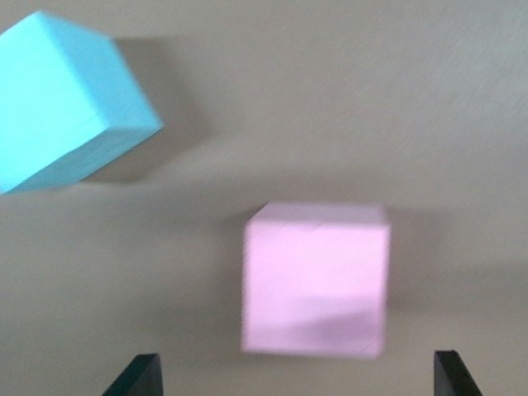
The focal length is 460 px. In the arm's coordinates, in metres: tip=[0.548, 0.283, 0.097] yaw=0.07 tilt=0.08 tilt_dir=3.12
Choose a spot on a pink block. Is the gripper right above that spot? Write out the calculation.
Pink block: pixel (315, 256)
Going straight down, the gripper lands at: (312, 313)
Error right in the image ≈ 0.003 m
Error up in the image ≈ 0.026 m
Image right, in the arm's axes = (cos(yaw), sin(yaw)) = (cos(0.07), sin(0.07)) = (0.998, 0.070)
Image up, in the arm's axes = (-sin(yaw), cos(yaw)) = (-0.070, 0.998)
Move = error right * image right + error up * image up = 0.003 * (0.998, 0.070) + 0.026 * (-0.070, 0.998) = (0.001, 0.026) m
New position = tip + move = (0.548, 0.283) + (0.001, 0.026) = (0.549, 0.309) m
Length of the move = sqrt(0.001^2 + 0.026^2) = 0.026 m
Lined up (within 0.02 m)? 0.026 >= 0.02, so no
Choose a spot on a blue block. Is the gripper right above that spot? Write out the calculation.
Blue block: pixel (47, 104)
Going straight down, the gripper lands at: (312, 313)
Error right in the image ≈ -0.115 m
Error up in the image ≈ 0.094 m
Image right, in the arm's axes = (cos(yaw), sin(yaw)) = (cos(0.07), sin(0.07)) = (0.998, 0.070)
Image up, in the arm's axes = (-sin(yaw), cos(yaw)) = (-0.070, 0.998)
Move = error right * image right + error up * image up = -0.115 * (0.998, 0.070) + 0.094 * (-0.070, 0.998) = (-0.121, 0.086) m
New position = tip + move = (0.548, 0.283) + (-0.121, 0.086) = (0.427, 0.369) m
Length of the move = sqrt((-0.121)^2 + 0.086^2) = 0.148 m
Lined up (within 0.02 m)? 0.148 >= 0.02, so no
